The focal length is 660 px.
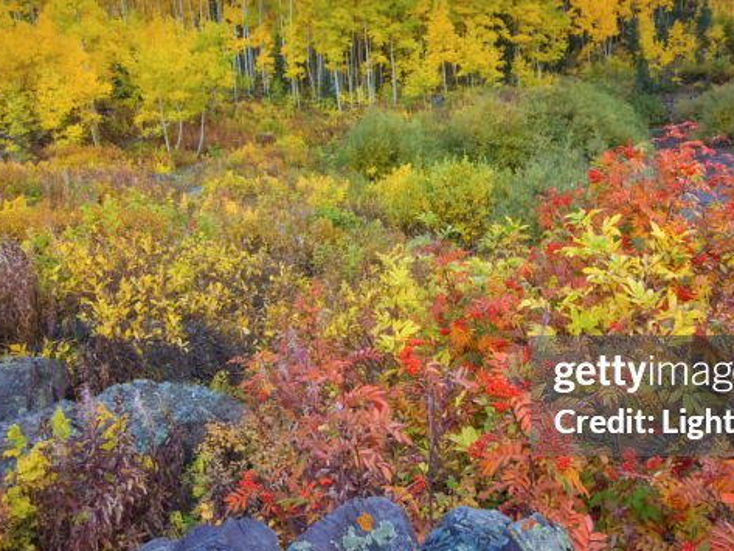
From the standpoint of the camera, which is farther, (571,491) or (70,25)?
(70,25)

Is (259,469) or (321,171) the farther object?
(321,171)

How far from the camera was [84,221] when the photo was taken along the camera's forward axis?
1020 cm

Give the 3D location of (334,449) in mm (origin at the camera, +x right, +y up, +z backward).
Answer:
(-175, -924, -3664)

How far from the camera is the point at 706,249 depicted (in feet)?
15.3

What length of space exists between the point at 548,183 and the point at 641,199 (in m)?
8.13

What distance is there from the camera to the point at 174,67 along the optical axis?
74.8 feet

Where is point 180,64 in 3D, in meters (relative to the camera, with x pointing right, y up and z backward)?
(-6.66, 7.64, -22.96)

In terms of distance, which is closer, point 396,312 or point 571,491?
point 571,491

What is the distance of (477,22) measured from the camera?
3679cm

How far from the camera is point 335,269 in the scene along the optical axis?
965 centimetres

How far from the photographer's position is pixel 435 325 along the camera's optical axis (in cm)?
498

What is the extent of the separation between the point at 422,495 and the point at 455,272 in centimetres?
210

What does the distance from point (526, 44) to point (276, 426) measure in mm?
42057

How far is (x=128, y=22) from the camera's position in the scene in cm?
3085

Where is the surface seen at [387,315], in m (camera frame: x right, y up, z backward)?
(0.17, -0.30, -5.36)

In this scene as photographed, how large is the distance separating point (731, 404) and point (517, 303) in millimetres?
1340

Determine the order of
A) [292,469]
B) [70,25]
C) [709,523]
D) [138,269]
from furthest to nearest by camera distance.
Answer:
[70,25] → [138,269] → [292,469] → [709,523]

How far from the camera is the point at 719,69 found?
38422mm

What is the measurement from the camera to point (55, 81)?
21.7 metres

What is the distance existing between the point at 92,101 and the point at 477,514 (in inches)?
1004

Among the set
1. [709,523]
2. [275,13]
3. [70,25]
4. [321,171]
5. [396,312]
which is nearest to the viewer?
[709,523]

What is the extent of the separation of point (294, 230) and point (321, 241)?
60 cm
